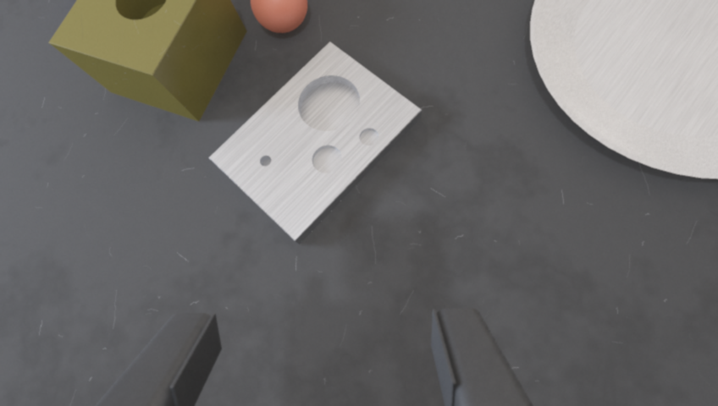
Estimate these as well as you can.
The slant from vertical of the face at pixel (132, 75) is 0°.
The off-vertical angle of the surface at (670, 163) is 68°.
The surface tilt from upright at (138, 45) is 90°.
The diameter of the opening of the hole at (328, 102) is 2 inches.
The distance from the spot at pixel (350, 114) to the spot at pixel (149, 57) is 5 inches.
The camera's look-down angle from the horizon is 72°.
